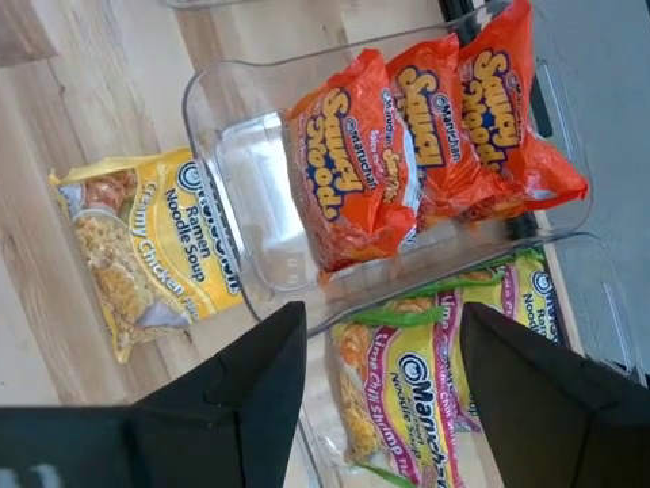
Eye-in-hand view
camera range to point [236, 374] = 0.068 m
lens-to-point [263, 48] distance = 0.366 m
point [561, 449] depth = 0.062 m
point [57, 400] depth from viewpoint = 0.336 m
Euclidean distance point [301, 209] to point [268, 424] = 0.304 m
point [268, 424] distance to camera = 0.073 m
